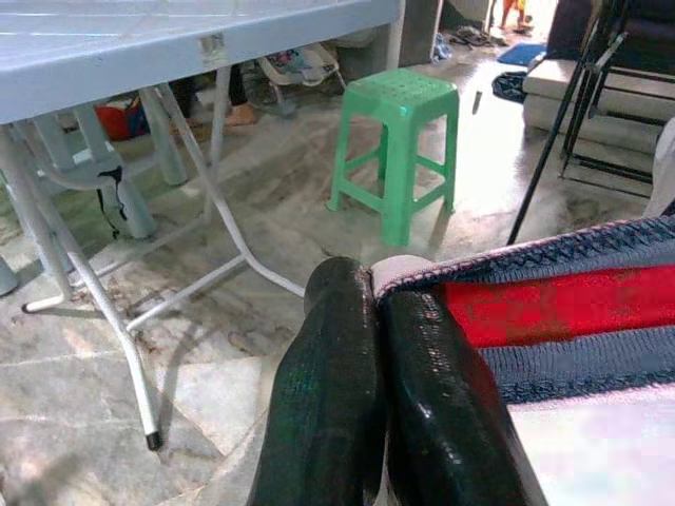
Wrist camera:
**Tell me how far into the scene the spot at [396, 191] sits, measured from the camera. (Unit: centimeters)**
Looks like 123.5 cm.

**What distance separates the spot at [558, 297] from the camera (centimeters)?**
Depth: 9.0 cm.

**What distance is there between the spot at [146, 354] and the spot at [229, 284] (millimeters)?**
Looks like 279 mm.

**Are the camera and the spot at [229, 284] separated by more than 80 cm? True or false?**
true

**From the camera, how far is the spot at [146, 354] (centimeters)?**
100.6 cm from the camera.

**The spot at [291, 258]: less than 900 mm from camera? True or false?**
false

